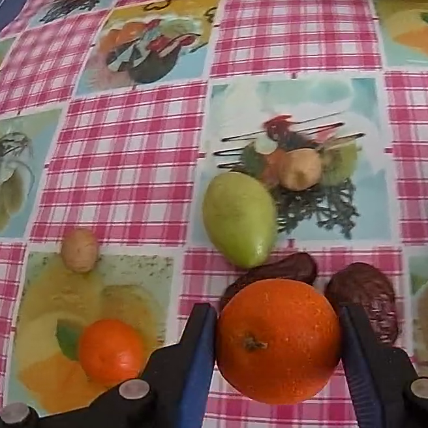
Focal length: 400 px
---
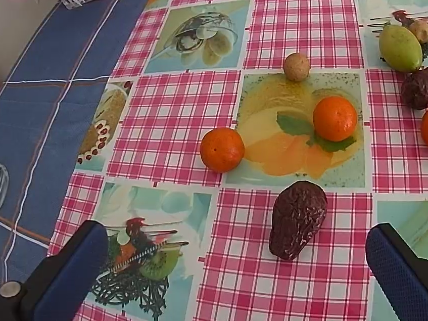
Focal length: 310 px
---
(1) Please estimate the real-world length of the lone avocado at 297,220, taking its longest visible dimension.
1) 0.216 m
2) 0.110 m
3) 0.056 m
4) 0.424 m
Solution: 3
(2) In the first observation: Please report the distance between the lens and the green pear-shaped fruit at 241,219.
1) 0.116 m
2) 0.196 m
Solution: 2
